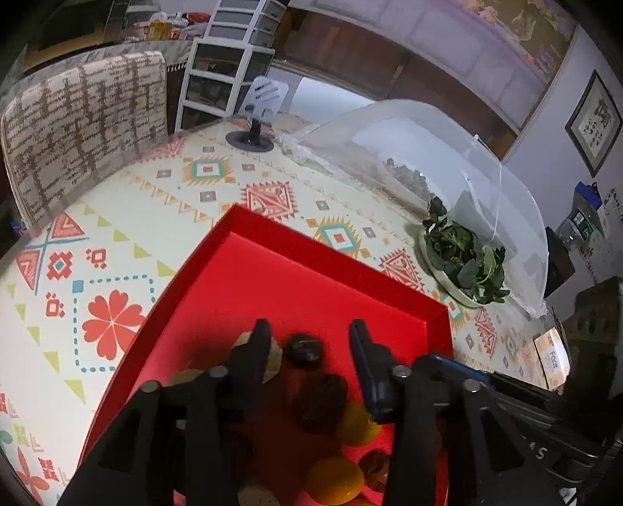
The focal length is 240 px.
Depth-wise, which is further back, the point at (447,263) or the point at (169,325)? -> the point at (447,263)
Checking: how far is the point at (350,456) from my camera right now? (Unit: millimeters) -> approx. 127mm
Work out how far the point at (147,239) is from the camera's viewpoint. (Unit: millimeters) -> approx. 175mm
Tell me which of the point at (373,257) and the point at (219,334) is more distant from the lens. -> the point at (373,257)
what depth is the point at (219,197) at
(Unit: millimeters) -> approx. 241mm
